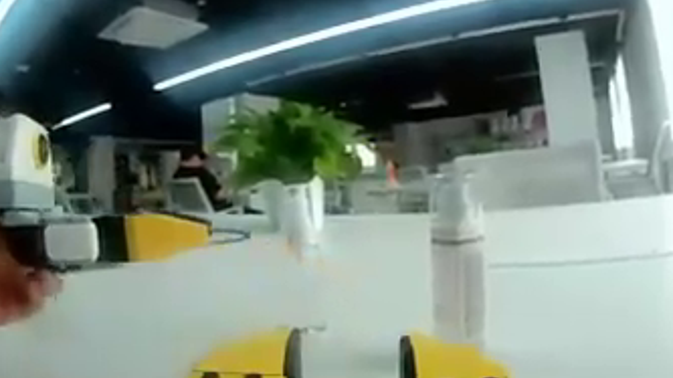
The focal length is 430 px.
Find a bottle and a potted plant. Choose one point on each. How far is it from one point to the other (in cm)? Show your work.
Bottle: pixel (455, 209), depth ~ 25.5 cm
Potted plant: pixel (290, 148), depth ~ 93.5 cm
Offset across the image ~ 22.1 cm
Depth offset = 93.5 - 25.5 = 68.0 cm
Straight-line distance = sqrt(offset across the image**2 + depth offset**2) = sqrt(22.1**2 + 68.0**2) = 71.5 cm
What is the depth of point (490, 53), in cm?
493.8
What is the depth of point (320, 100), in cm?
539.6
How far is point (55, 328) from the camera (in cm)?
27.7
